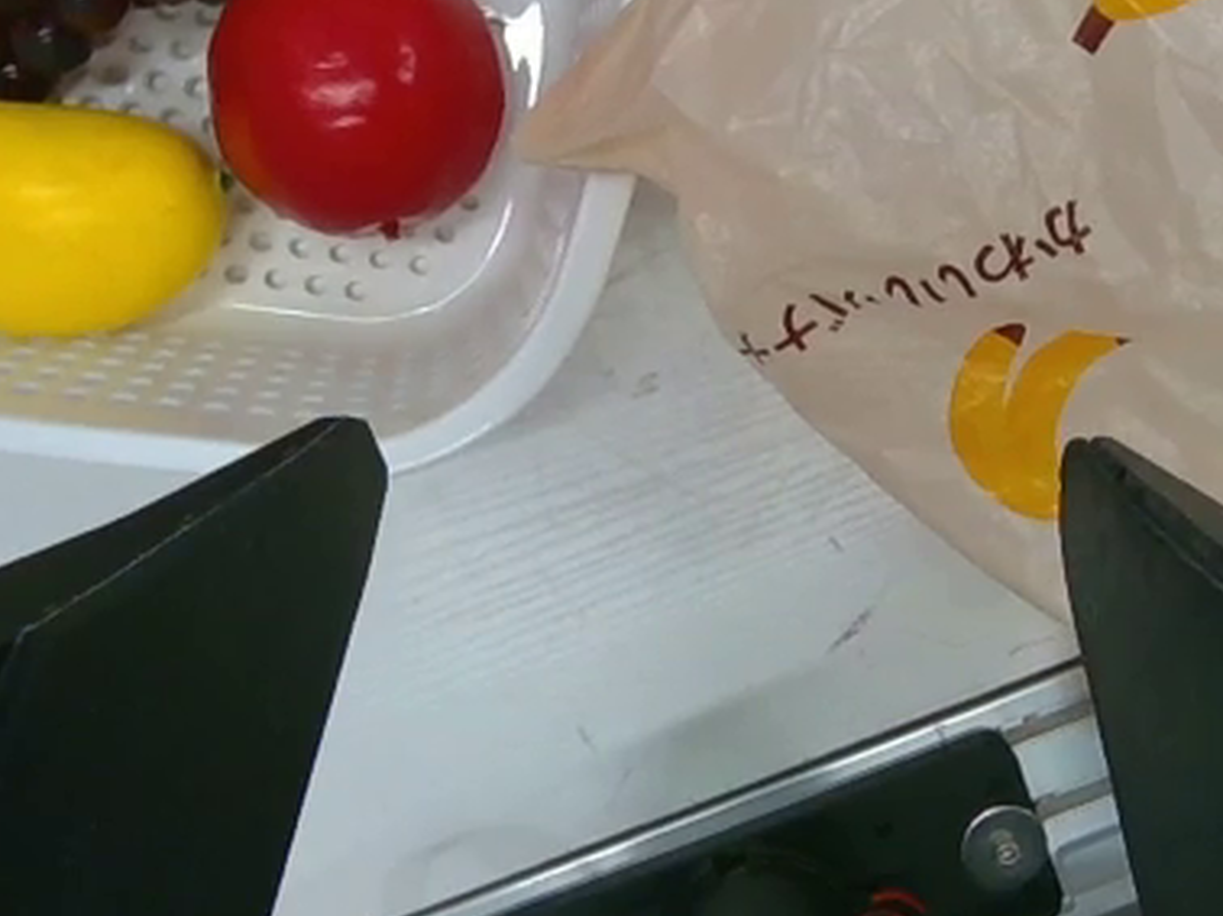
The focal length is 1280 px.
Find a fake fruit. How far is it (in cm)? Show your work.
Pixel: (357, 85)
Edges: (233, 175), (474, 0)
Span in pixels = √((474 - 233)² + (175 - 0)²) = 298 px
Real span ≈ 7.7 cm
Depth = focal length × real span / span in pixels = 1280 × 7.7 / 298 = 33.1 cm
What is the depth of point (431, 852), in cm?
41.2
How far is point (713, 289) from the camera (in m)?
0.262
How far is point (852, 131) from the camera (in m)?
0.235
